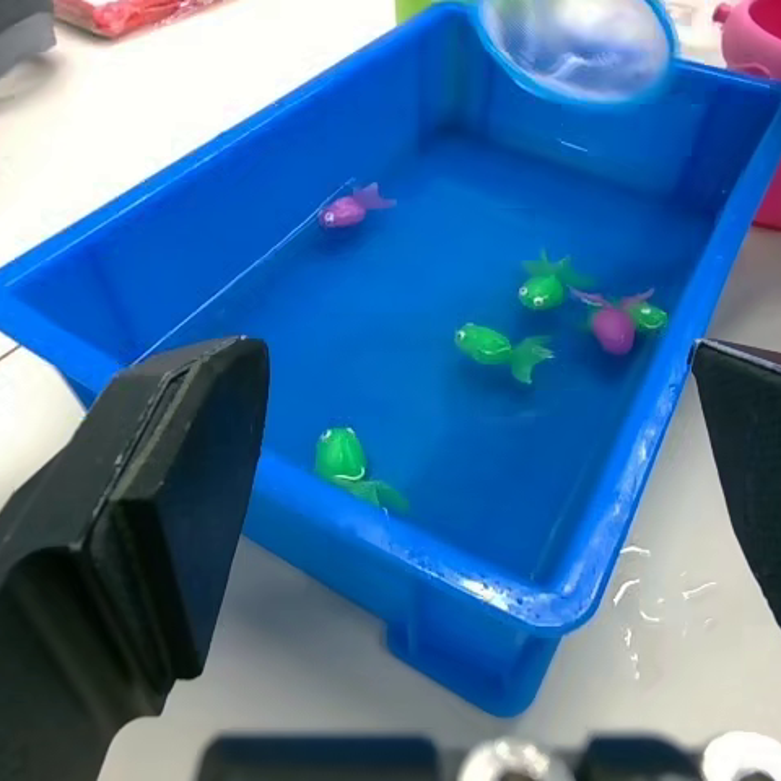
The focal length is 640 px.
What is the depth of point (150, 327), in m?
0.239
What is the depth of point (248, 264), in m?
0.271
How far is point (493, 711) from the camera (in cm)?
17.9
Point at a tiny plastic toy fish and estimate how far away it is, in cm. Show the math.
Location: (500, 345)
Edge pixels: (458, 345), (541, 361)
Span in the image = √((541 - 458)² + (361 - 345)²) = 85 px
True span ≈ 3.4 cm
Depth = focal length × true span / span in the image = 640 × 3.4 / 85 = 25.6 cm
